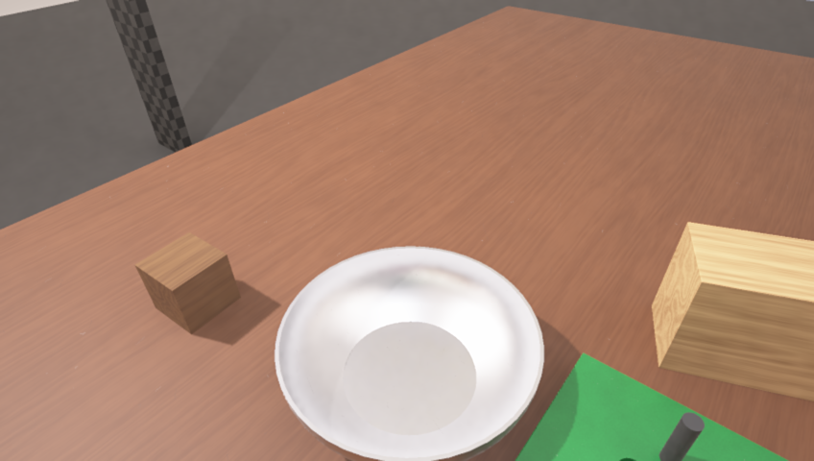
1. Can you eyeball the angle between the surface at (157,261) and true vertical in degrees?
90
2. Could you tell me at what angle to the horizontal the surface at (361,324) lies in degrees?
27
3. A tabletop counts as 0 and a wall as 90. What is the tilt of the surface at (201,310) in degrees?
90
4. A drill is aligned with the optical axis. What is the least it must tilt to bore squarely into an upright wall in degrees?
38
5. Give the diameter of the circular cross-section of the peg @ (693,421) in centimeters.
1.0
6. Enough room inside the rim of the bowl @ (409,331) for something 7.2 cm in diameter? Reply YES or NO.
YES
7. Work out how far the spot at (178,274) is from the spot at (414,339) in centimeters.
16.7
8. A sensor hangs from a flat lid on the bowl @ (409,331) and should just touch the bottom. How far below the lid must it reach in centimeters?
4.0
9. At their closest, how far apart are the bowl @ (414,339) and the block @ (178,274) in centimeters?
6.9
